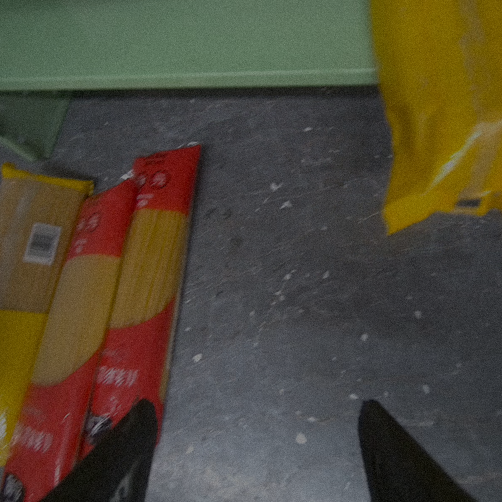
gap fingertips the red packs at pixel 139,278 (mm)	204
